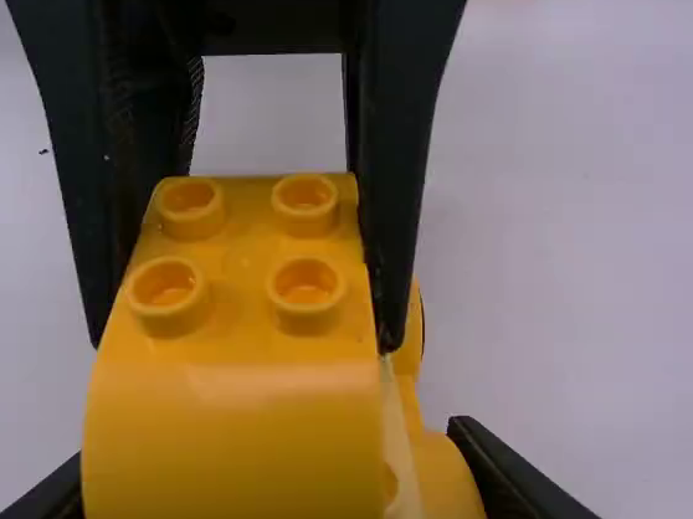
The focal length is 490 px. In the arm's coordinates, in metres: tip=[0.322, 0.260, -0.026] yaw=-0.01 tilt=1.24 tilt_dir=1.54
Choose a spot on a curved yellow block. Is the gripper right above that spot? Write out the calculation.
Curved yellow block: pixel (235, 461)
Going straight down, the gripper lands at: (300, 447)
Gap right in the image ~ -0.010 m
Gap up in the image ~ -0.019 m
Image right, in the arm's axes = (cos(yaw), sin(yaw)) = (cos(-0.01), sin(-0.01)) = (1.000, -0.010)
Image up, in the arm's axes = (-sin(yaw), cos(yaw)) = (0.010, 1.000)
Move = gap right * image right + gap up * image up = -0.010 * (1.000, -0.010) + (-0.019) * (0.010, 1.000) = (-0.010, -0.019) m
Goal = tip + move = (0.322, 0.260) + (-0.010, -0.019) = (0.312, 0.241) m
Distance to move = sqrt((-0.010)**2 + (-0.019)**2) = 0.021 m
Lined up (within 0.02 m)? 0.021 >= 0.02, so no
